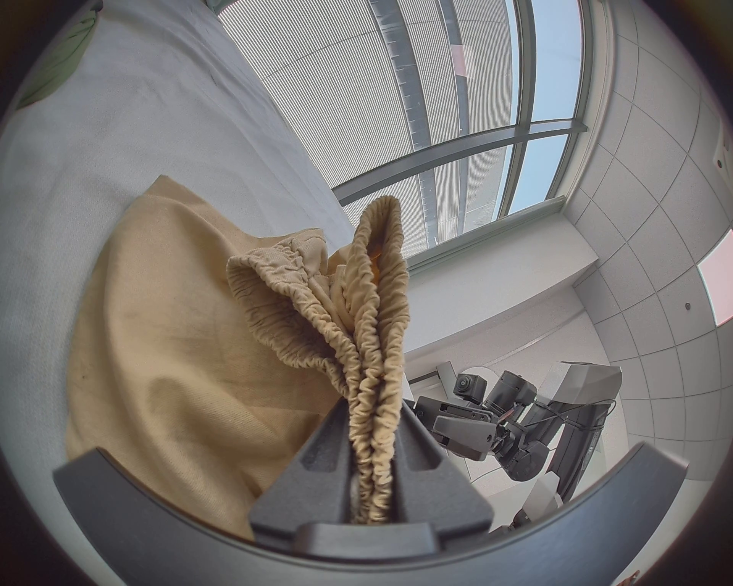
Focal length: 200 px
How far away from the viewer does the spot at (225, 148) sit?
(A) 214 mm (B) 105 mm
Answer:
A
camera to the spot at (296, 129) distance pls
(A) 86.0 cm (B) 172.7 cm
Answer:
A
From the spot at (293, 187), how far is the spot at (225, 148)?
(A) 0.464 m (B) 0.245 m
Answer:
B
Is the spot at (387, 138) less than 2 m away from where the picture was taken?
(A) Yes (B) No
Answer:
A
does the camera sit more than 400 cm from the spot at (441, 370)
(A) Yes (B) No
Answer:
B
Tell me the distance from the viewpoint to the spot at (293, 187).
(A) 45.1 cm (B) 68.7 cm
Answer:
A
